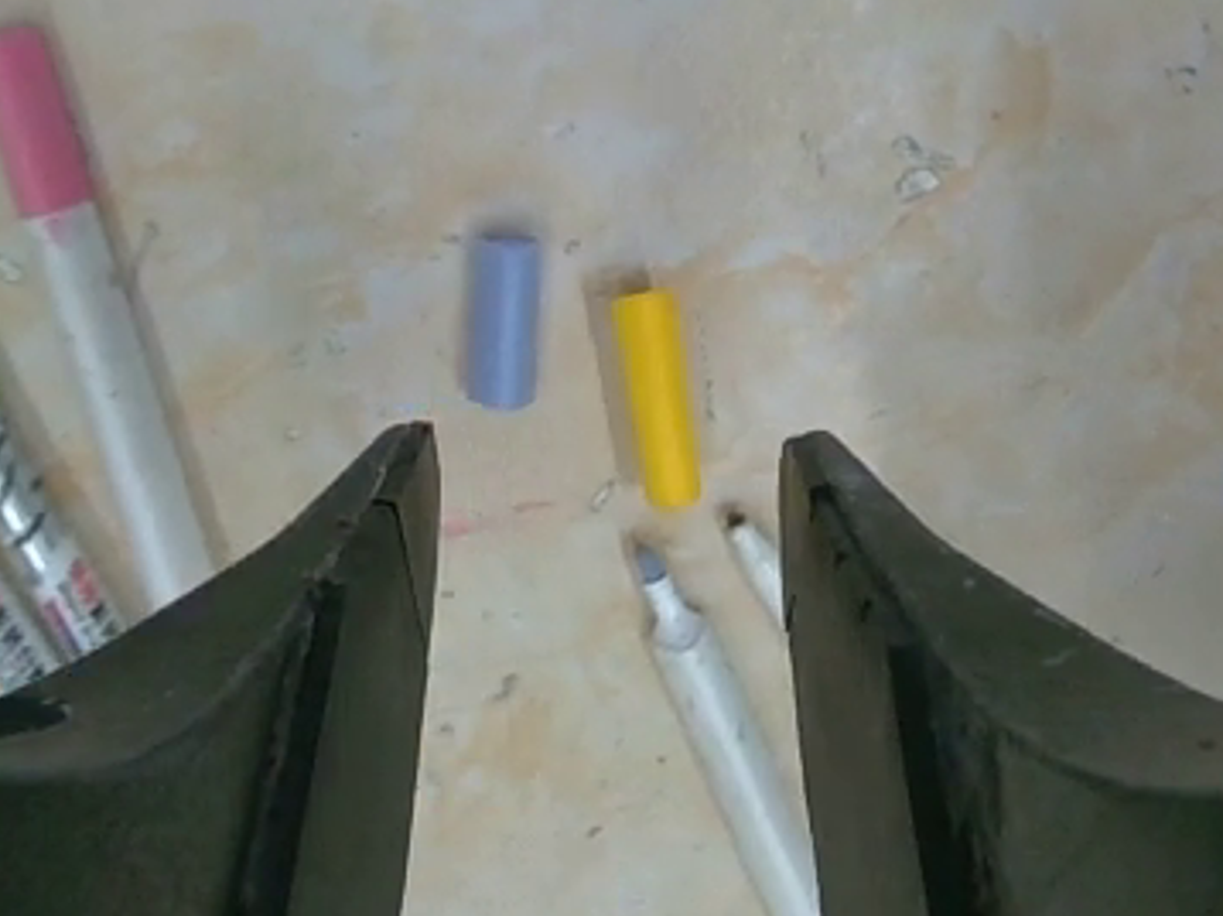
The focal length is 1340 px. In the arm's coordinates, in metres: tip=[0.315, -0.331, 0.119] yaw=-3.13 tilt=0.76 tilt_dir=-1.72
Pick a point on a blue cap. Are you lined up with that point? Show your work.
Blue cap: at (503, 261)
Where the gripper would land if lowered straight down: (544, 336)
Error right in the image ≈ -0.007 m
Error up in the image ≈ 0.013 m
Image right, in the arm's axes = (cos(yaw), sin(yaw)) = (cos(-3.13), sin(-3.13)) = (-1.000, -0.012)
Image up, in the arm's axes = (-sin(yaw), cos(yaw)) = (0.012, -1.000)
Move = error right × image right + error up × image up = -0.007 × (-1.000, -0.012) + 0.013 × (0.012, -1.000) = (0.007, -0.013) m
Target = tip + move = (0.315, -0.331) + (0.007, -0.013) = (0.322, -0.344) m
Length of the move = √(0.007² + (-0.013)²) = 0.015 m
Lined up (within 0.02 m)? 0.015 < 0.02, so yes
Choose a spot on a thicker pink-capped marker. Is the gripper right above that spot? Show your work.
Thicker pink-capped marker: at (18, 70)
Where the gripper would land if lowered straight down: (544, 336)
Error right in the image ≈ -0.087 m
Error up in the image ≈ 0.047 m
Image right, in the arm's axes = (cos(yaw), sin(yaw)) = (cos(-3.13), sin(-3.13)) = (-1.000, -0.012)
Image up, in the arm's axes = (-sin(yaw), cos(yaw)) = (0.012, -1.000)
Move = error right × image right + error up × image up = -0.087 × (-1.000, -0.012) + 0.047 × (0.012, -1.000) = (0.088, -0.046) m
Target = tip + move = (0.315, -0.331) + (0.088, -0.046) = (0.403, -0.377) m
Length of the move = √(0.088² + (-0.046)²) = 0.099 m
Lined up (within 0.02 m)? 0.099 ≥ 0.02, so no
